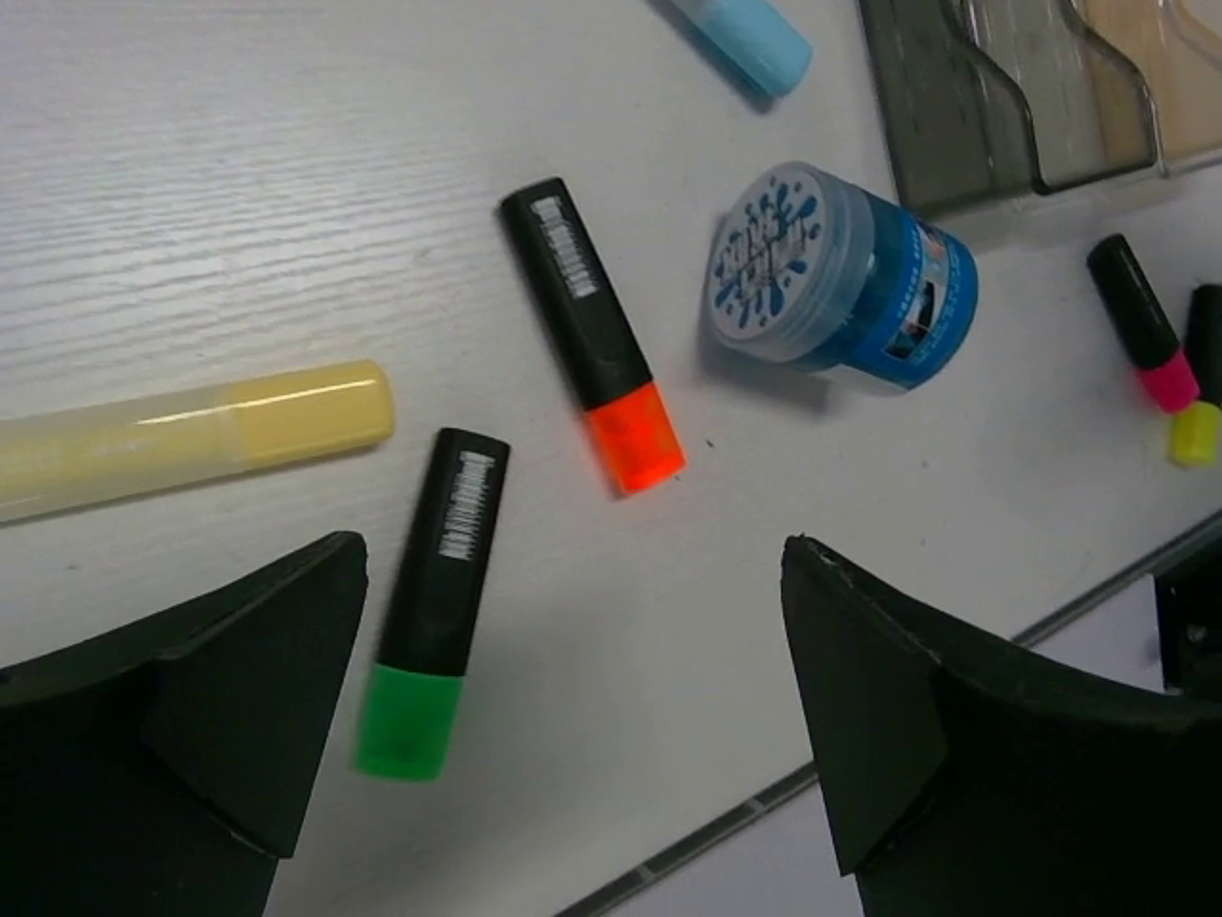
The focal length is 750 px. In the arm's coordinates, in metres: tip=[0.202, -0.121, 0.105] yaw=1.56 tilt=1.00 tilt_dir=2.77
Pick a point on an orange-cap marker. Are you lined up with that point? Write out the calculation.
Orange-cap marker: pixel (579, 304)
Spot straight below the gripper: (445, 528)
Error right in the image ≈ 0.041 m
Error up in the image ≈ 0.070 m
Image right, in the arm's axes = (cos(yaw), sin(yaw)) = (cos(1.56), sin(1.56)) = (0.011, 1.000)
Image up, in the arm's axes = (-sin(yaw), cos(yaw)) = (-1.000, 0.011)
Move = error right * image right + error up * image up = 0.041 * (0.011, 1.000) + 0.070 * (-1.000, 0.011) = (-0.070, 0.042) m
Target = tip + move = (0.202, -0.121) + (-0.070, 0.042) = (0.132, -0.079) m
Length of the move = sqrt((-0.070)^2 + 0.042^2) = 0.082 m
Lined up (within 0.02 m)? 0.082 >= 0.02, so no
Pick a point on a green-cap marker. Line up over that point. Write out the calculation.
Green-cap marker: pixel (413, 692)
Spot straight below the gripper: (445, 528)
Error right in the image ≈ -0.009 m
Error up in the image ≈ -0.048 m
Image right, in the arm's axes = (cos(yaw), sin(yaw)) = (cos(1.56), sin(1.56)) = (0.011, 1.000)
Image up, in the arm's axes = (-sin(yaw), cos(yaw)) = (-1.000, 0.011)
Move = error right * image right + error up * image up = -0.009 * (0.011, 1.000) + (-0.048) * (-1.000, 0.011) = (0.048, -0.010) m
Target = tip + move = (0.202, -0.121) + (0.048, -0.010) = (0.250, -0.131) m
Length of the move = sqrt(0.048^2 + (-0.010)^2) = 0.049 m
Lined up already (within 0.02 m)? 0.049 >= 0.02, so no
